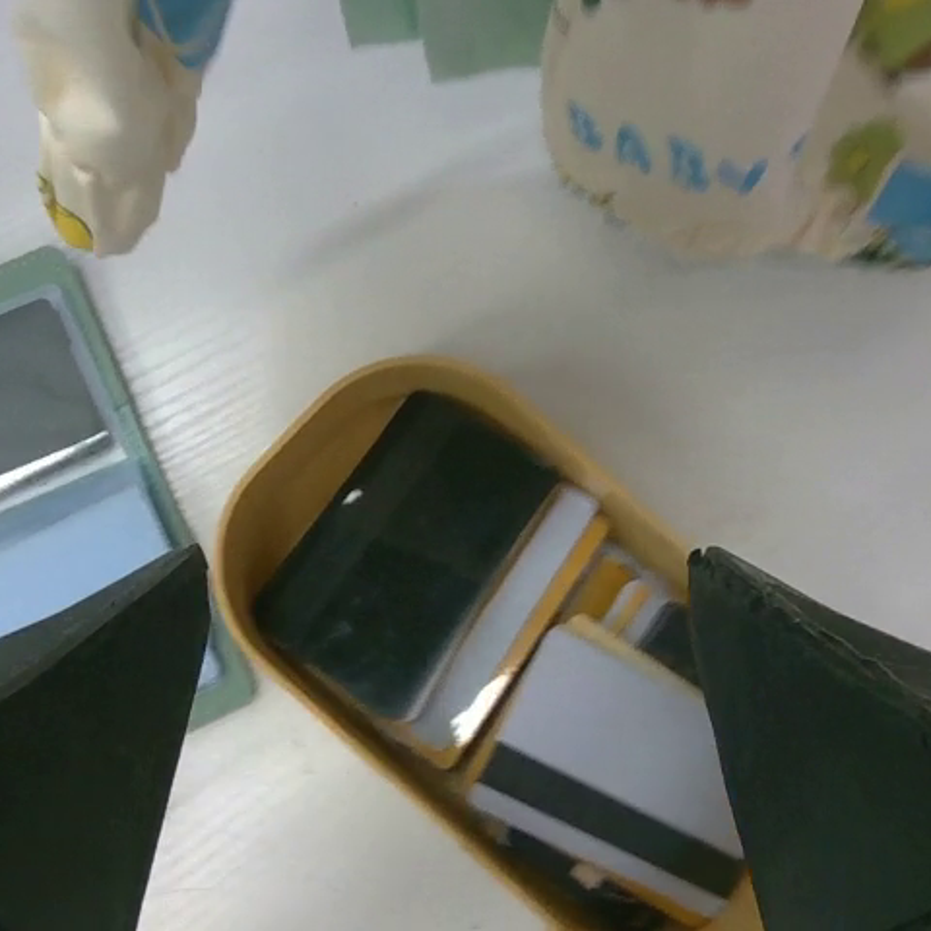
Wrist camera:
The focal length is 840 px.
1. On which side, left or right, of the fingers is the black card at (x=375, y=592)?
left
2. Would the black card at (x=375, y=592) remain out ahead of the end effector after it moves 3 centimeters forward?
yes
